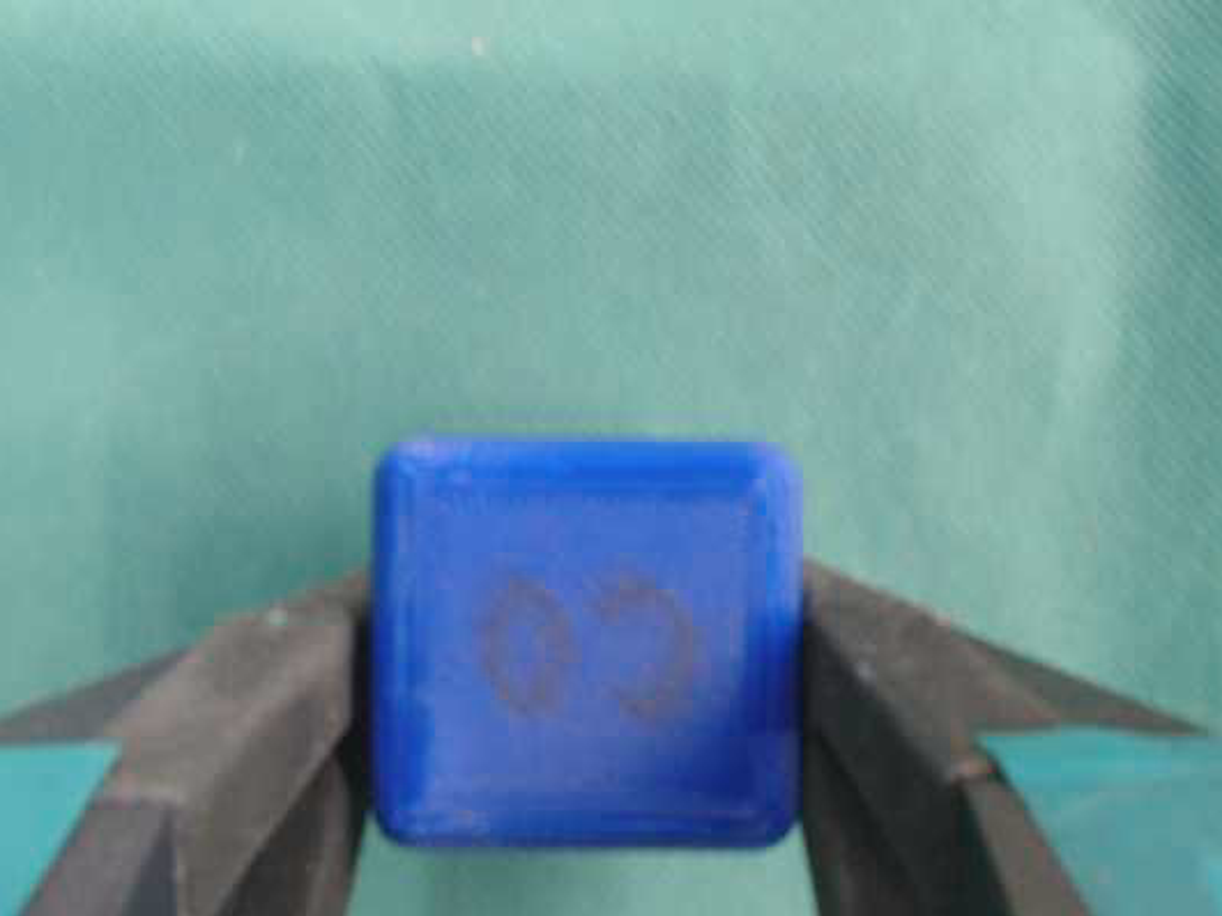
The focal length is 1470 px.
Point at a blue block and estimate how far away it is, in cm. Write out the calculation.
Position in the image: (590, 599)
Edge pixels: (376, 642), (797, 642)
Apparent span = 797 − 376 = 421 px
Actual span ≈ 3.9 cm
Distance = focal length × actual span ÷ apparent span = 1470 × 3.9 ÷ 421 = 13.6 cm
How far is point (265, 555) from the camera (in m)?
0.172
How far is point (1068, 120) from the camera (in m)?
0.173
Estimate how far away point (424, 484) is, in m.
0.134
